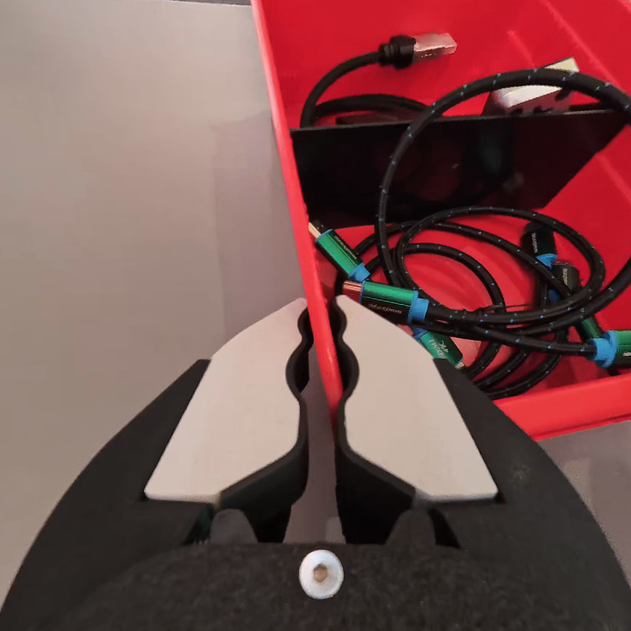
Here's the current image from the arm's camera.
pixel (x=388, y=428) vs pixel (x=580, y=19) farther = Pixel (x=580, y=19)
pixel (x=524, y=396) z-depth = 14.6 cm
depth at pixel (x=106, y=175) = 25.5 cm
real distance pixel (x=388, y=428) to pixel (x=190, y=316) = 16.4 cm
range pixel (x=524, y=396) to pixel (x=106, y=175) = 28.9 cm
pixel (x=208, y=188) range from camera = 25.6 cm
depth reading for pixel (x=190, y=316) = 21.1 cm
pixel (x=319, y=112) distance from viewpoint = 27.3 cm
